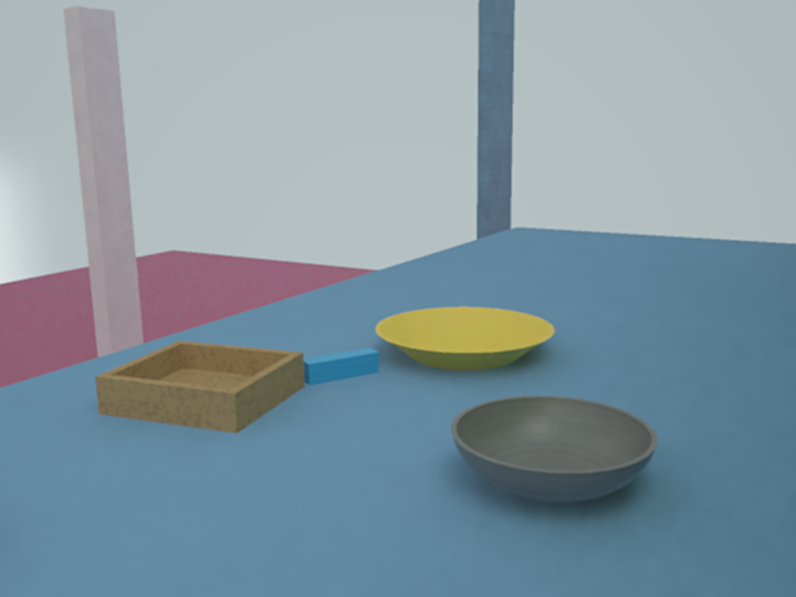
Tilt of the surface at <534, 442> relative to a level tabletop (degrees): 32 degrees
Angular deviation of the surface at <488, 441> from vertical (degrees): 46 degrees
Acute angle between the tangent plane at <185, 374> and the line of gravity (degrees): 89 degrees
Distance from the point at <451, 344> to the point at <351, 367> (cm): 11.8cm
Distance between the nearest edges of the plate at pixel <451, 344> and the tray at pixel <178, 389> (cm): 7.8cm
